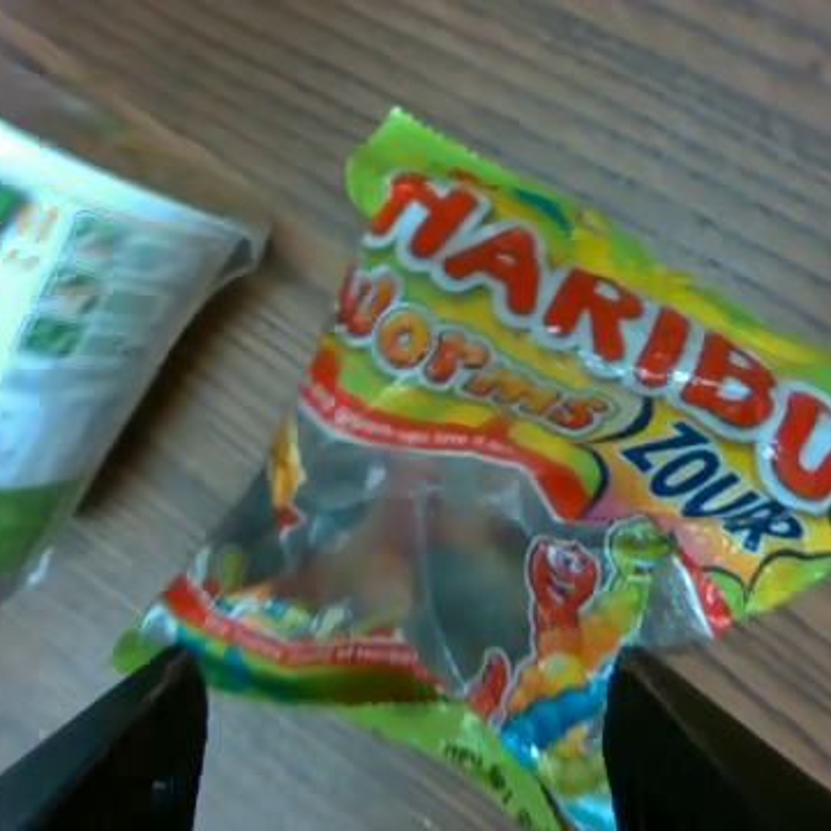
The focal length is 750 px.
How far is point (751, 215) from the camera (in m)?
0.187
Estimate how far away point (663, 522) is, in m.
0.152
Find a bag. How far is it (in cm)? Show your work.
Position in the image: (571, 488)
Edges: (445, 758), (677, 276)
Apparent size = sqrt((677 - 445)^2 + (758 - 276)^2) = 535 px
True size ≈ 12.1 cm
Depth = focal length * true size / apparent size = 750 * 12.1 / 535 = 17.0 cm
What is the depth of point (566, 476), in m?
0.154
